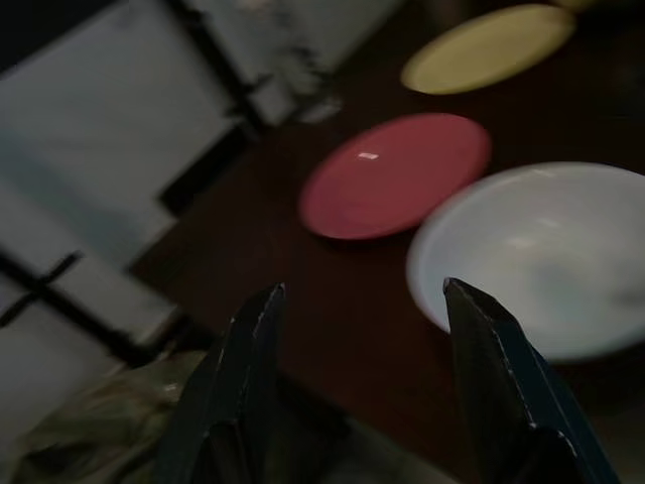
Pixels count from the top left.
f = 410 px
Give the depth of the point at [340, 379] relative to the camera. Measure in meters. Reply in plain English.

The estimated depth of the point at [340, 379] from the camera is 0.306 meters.

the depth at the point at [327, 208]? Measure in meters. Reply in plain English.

The depth of the point at [327, 208] is 0.469 meters.

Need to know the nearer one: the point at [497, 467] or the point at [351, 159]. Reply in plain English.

From the camera's viewpoint, the closer of the point at [497, 467] and the point at [351, 159] is the point at [497, 467].

